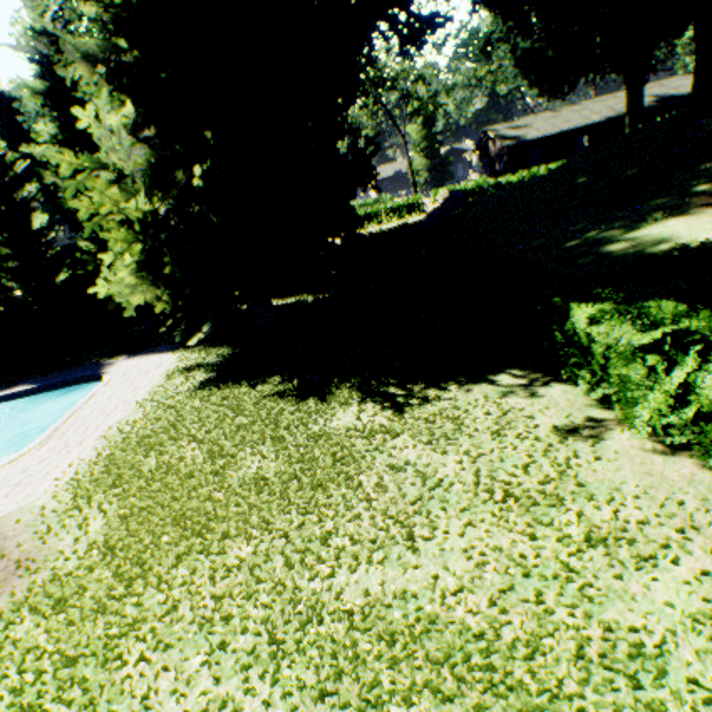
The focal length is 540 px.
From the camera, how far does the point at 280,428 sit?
1186 centimetres

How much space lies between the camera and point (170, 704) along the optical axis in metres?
5.36

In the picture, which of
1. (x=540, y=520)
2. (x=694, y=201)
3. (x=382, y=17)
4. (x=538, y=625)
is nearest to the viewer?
(x=538, y=625)

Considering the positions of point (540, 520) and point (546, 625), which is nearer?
point (546, 625)

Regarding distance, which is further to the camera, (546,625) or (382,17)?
(382,17)

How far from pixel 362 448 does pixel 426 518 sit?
276 centimetres

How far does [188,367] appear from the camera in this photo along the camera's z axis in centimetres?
1916

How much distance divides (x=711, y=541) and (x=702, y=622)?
1.36 meters

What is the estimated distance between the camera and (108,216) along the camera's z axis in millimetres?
19066

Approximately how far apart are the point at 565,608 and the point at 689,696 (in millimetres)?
1283

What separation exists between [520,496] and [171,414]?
1001 centimetres

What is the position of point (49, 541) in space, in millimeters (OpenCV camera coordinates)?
(-5699, 3469, 9153)

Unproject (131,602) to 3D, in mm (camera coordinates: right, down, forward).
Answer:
(-3178, 3495, 7013)

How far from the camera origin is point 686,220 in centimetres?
1984

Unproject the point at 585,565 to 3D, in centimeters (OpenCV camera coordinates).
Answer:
(263, 247, 634)

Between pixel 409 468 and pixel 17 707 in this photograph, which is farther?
pixel 409 468

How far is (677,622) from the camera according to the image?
5395 millimetres

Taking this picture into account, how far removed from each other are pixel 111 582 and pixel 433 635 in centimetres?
496

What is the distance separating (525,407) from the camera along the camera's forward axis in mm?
10575

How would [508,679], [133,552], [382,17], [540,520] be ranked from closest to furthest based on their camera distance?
[508,679] < [540,520] < [133,552] < [382,17]

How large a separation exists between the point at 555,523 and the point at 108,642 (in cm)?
603

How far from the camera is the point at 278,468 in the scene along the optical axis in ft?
33.2

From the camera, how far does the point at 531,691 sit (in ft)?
15.9
